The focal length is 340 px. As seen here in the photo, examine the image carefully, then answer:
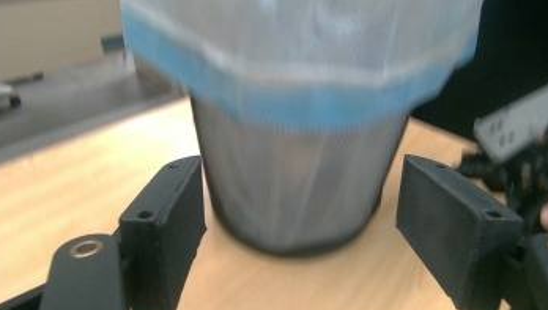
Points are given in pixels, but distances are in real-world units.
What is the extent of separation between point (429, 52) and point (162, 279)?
215 mm

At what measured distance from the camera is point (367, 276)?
32.7 cm

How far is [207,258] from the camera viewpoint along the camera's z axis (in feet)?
1.096

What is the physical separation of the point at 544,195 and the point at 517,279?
30.7 centimetres

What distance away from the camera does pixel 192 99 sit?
0.947 feet

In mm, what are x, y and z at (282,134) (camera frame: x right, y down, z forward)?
(6, -15, 252)

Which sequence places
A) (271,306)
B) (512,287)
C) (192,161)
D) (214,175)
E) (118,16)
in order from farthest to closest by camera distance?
(118,16), (214,175), (271,306), (192,161), (512,287)

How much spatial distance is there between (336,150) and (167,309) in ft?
0.681

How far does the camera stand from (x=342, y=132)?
25.3 centimetres

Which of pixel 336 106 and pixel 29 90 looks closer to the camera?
pixel 336 106

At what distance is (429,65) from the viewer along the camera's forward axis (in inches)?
8.98

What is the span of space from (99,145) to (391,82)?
1.369 feet

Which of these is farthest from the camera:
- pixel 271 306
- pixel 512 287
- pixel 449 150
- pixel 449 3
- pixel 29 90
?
pixel 29 90

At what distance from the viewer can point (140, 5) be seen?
0.226 metres

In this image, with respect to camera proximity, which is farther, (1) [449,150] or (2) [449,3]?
(1) [449,150]

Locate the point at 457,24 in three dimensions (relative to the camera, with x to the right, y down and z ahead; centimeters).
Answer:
(11.7, -8.3, 22.1)

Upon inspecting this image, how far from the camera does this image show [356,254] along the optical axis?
13.66 inches

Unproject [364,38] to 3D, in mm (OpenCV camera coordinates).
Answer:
(51, -66, 195)

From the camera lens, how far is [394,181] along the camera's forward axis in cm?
44.7

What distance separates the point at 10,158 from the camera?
53.38 inches

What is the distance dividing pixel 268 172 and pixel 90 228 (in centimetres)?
21.4

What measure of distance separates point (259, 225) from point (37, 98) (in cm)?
193.0

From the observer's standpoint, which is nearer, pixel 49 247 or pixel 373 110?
pixel 373 110
